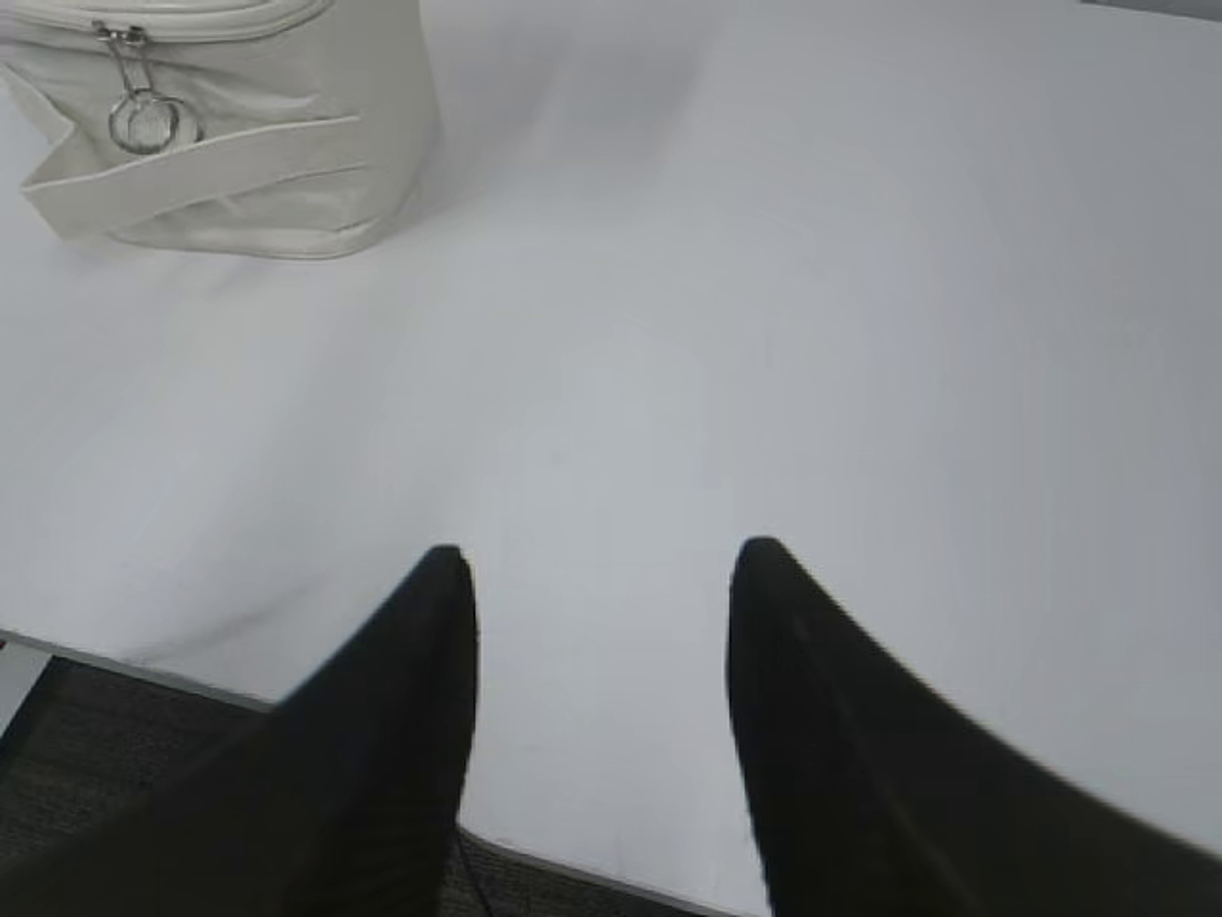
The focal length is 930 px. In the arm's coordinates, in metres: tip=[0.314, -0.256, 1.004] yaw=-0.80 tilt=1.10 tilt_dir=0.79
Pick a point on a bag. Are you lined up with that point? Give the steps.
Bag: at (214, 125)
Where the gripper would land if lowered straight down: below the picture
Error right in the picture ~ -0.167 m
Error up in the picture ~ 0.303 m
Picture right, in the arm's axes = (cos(yaw), sin(yaw)) = (cos(-0.80), sin(-0.80)) = (0.697, -0.717)
Picture up, in the arm's axes = (-sin(yaw), cos(yaw)) = (0.717, 0.697)
Move = error right * picture right + error up * picture up = -0.167 * (0.697, -0.717) + 0.303 * (0.717, 0.697) = (0.101, 0.331) m
Goal = tip + move = (0.314, -0.256) + (0.101, 0.331) = (0.415, 0.075) m
Length of the move = sqrt(0.101**2 + 0.331**2) = 0.346 m
Lined up (within 0.02 m)? 0.346 >= 0.02, so no
